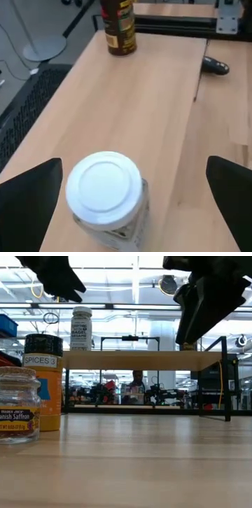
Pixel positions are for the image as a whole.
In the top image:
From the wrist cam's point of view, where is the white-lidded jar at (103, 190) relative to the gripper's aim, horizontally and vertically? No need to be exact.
0.02 meters left, 0.02 meters down
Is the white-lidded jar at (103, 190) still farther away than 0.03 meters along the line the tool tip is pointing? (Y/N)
N
